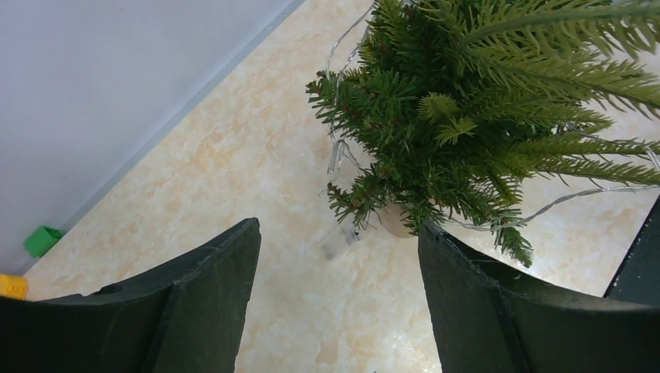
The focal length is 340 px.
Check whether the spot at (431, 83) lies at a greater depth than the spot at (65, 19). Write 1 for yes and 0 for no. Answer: 0
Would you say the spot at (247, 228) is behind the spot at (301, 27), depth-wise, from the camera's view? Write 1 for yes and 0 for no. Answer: 0
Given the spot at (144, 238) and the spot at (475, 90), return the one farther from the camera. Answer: The spot at (144, 238) is the more distant one.
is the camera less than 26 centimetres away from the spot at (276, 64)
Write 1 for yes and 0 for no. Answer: 0
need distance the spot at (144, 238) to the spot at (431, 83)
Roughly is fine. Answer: That's roughly 53 centimetres.
